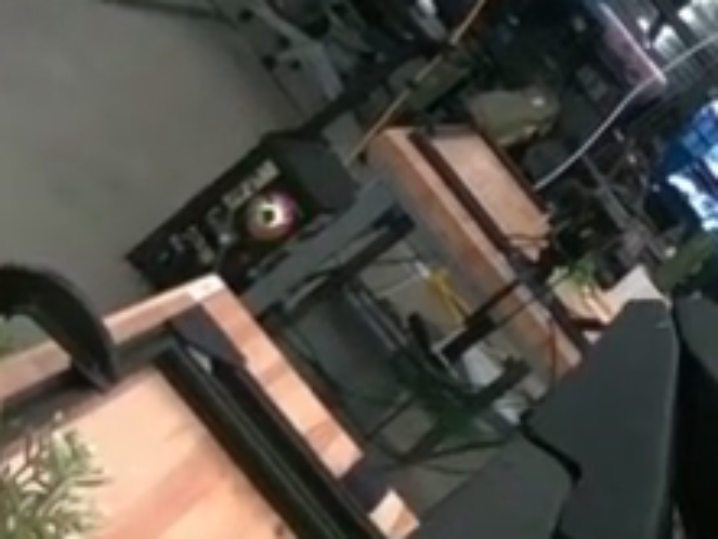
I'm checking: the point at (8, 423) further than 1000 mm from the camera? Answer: Nope
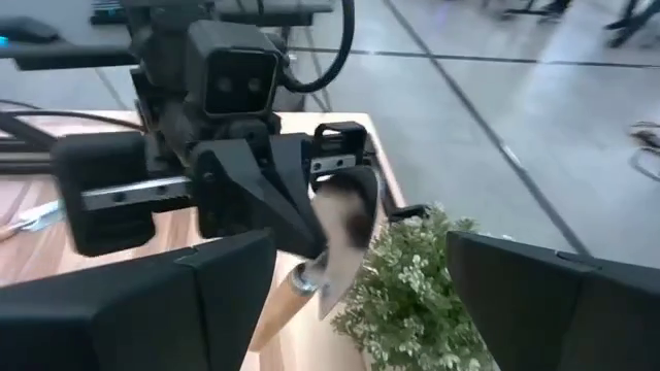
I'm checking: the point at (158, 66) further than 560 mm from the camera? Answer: Nope
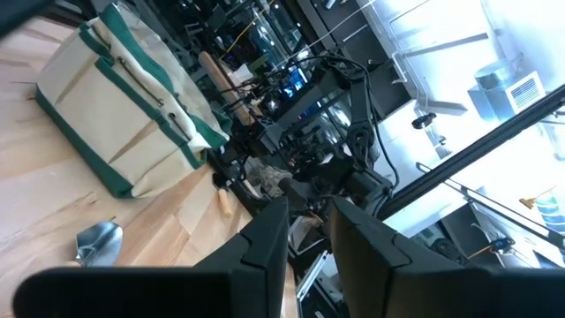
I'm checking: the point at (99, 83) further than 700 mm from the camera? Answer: Nope
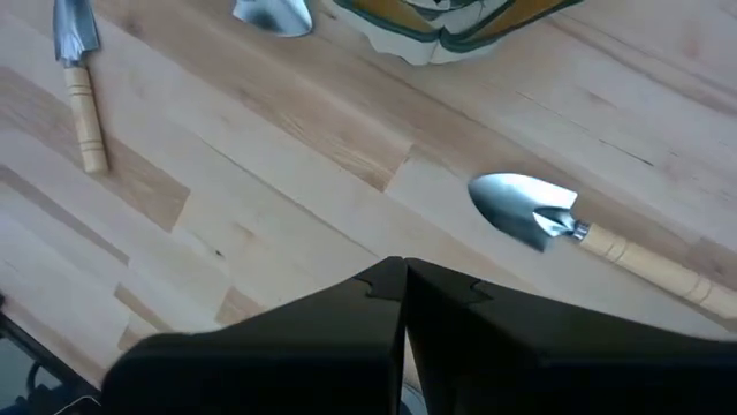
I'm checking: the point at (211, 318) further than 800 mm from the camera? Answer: Nope
